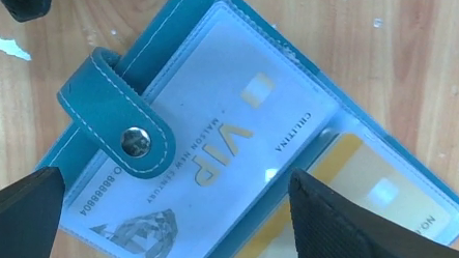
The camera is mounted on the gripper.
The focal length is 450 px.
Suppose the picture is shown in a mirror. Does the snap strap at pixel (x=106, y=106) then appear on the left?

No.

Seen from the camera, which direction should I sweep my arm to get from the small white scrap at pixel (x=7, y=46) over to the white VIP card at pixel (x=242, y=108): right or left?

Right.

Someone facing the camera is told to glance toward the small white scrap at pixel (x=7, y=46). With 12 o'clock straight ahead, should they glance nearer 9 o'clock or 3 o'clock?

3 o'clock.

